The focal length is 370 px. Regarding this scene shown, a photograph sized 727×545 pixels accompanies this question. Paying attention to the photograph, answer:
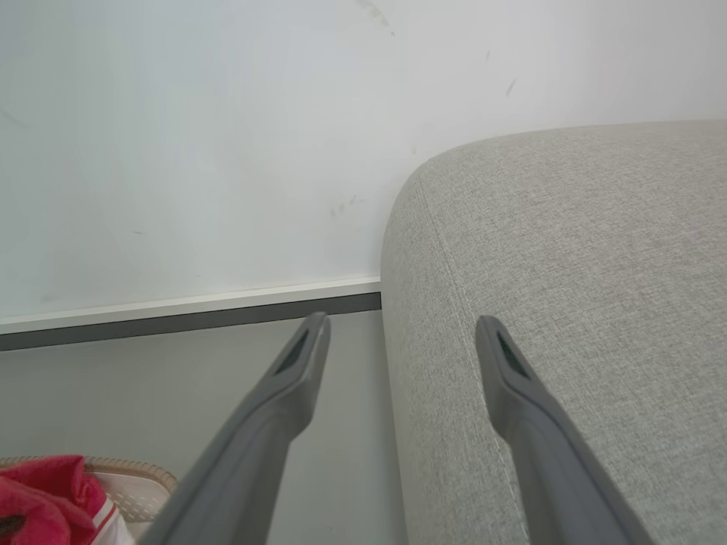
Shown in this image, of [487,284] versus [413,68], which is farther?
[413,68]

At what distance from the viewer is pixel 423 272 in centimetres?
24.8

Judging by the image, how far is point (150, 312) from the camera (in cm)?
62.8

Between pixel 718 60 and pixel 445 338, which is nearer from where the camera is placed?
pixel 445 338

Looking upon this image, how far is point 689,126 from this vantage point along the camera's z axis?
288 millimetres

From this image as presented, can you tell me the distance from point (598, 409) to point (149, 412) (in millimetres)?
598

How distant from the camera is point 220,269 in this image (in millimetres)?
597

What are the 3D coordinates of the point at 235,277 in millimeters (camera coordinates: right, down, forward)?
(-202, 9, 607)

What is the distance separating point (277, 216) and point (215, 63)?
0.191m

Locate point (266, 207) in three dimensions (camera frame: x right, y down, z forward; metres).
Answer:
(-0.133, -0.090, 0.536)

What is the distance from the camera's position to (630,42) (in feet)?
1.351

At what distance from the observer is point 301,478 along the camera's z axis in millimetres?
446

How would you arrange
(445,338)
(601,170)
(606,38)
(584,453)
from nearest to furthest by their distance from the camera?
(584,453)
(445,338)
(601,170)
(606,38)

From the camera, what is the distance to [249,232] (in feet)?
1.833

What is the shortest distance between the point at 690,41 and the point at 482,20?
266mm

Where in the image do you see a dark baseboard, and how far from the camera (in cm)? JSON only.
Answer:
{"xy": [151, 321], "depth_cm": 65.2}

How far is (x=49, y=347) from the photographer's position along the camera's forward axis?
2.195 ft

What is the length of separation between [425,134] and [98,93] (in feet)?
1.225
